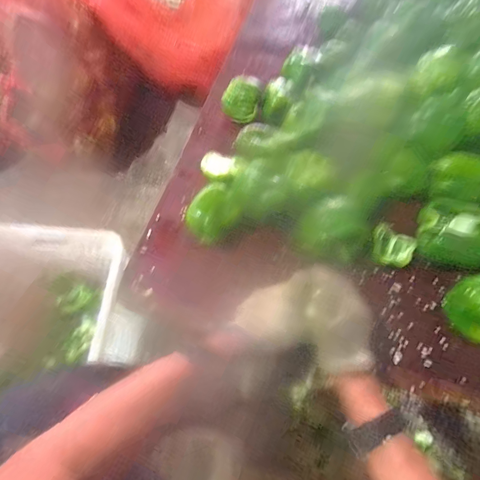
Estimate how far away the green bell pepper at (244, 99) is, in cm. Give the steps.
Endpoints: (242, 74), (242, 124)
Real size ≈ 9.9 cm
Size in pixels = 124 - 74 = 50 px
Focal length ≈ 320 px
Distance = focal length × real size / size in pixels = 320 × 9.9 / 50 = 63.4 cm
